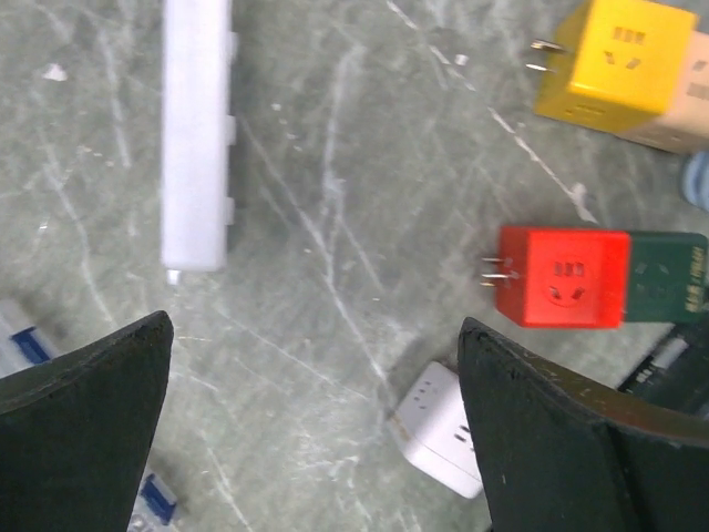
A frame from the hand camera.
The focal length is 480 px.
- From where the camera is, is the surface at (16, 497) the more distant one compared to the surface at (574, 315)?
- no
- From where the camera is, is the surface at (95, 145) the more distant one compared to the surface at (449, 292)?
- no
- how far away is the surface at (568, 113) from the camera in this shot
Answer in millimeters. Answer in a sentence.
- The image puts the surface at (568, 113) at a depth of 316 millimeters.
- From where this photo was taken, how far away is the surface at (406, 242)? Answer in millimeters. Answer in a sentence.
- The surface at (406, 242) is at a depth of 332 millimeters.
